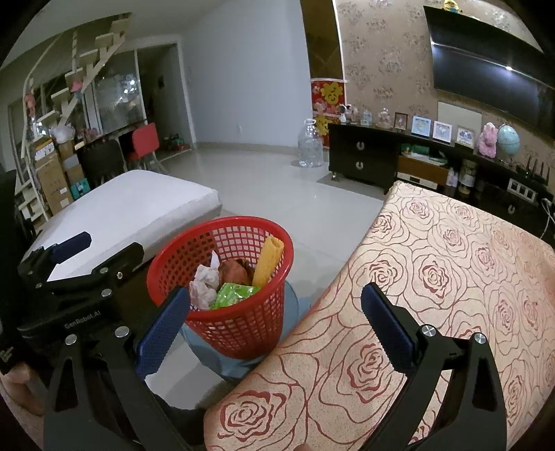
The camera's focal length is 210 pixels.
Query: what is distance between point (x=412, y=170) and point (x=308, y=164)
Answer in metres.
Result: 0.957 metres or so.
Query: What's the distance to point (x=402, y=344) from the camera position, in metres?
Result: The camera is 0.063 metres from point (x=402, y=344).
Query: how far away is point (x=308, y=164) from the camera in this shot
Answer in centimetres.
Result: Looks like 186.3 centimetres.
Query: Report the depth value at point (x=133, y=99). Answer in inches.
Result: I'd say 92.1 inches.
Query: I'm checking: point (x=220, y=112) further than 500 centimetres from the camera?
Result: Nope.
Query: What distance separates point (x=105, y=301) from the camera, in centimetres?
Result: It's 8.7 centimetres away.
